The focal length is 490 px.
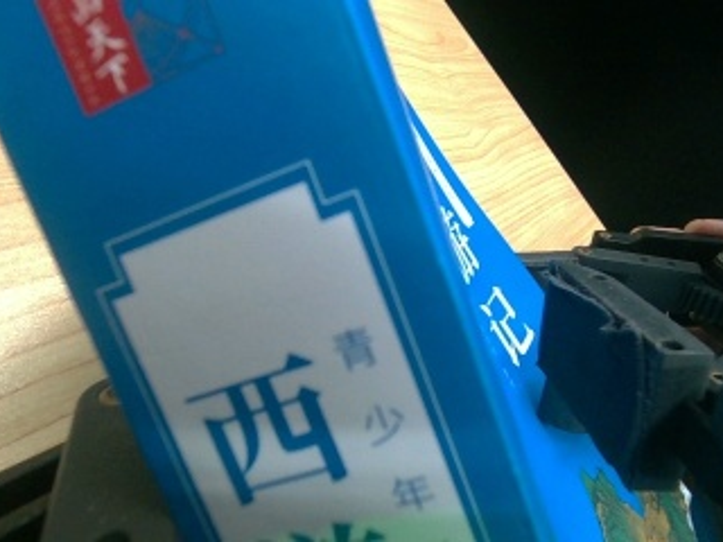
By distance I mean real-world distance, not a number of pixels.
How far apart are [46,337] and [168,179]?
9.7cm

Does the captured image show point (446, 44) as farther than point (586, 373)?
Yes

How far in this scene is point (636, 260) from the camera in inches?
7.89

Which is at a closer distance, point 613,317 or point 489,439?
point 489,439

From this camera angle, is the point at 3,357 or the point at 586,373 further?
the point at 3,357

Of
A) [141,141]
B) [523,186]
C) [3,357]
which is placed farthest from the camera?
[523,186]

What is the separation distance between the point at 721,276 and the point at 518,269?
81 millimetres

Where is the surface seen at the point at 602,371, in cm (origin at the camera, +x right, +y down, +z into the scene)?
(3.8, 1.6, 7.8)

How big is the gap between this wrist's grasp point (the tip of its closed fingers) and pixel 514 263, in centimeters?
9.3

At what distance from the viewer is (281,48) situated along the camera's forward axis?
0.130 ft

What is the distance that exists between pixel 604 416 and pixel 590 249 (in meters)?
0.154

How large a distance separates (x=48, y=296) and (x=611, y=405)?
0.130 meters

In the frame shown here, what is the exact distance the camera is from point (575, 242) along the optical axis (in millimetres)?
379

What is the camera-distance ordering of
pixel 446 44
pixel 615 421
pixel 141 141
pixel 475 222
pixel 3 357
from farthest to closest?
pixel 446 44
pixel 475 222
pixel 3 357
pixel 615 421
pixel 141 141

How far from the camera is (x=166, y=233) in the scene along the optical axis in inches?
1.91

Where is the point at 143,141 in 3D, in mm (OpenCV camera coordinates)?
(-21, -12, 46)

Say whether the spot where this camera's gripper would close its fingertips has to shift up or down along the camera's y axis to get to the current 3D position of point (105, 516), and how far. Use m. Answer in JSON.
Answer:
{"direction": "down", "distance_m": 0.017}

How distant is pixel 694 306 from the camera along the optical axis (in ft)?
0.641

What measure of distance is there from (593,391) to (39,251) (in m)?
0.135

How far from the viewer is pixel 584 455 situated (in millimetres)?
149

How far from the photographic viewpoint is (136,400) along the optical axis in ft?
0.154

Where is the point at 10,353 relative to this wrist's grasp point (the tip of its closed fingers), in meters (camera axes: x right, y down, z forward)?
(-0.092, 0.012, 0.001)

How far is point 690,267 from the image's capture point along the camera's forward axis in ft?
0.649

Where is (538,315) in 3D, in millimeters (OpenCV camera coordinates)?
(66, 16, 182)

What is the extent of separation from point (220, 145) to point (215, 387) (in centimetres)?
2.5

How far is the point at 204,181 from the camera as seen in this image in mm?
47

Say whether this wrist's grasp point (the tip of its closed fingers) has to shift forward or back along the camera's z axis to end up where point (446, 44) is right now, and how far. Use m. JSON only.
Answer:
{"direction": "forward", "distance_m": 0.289}
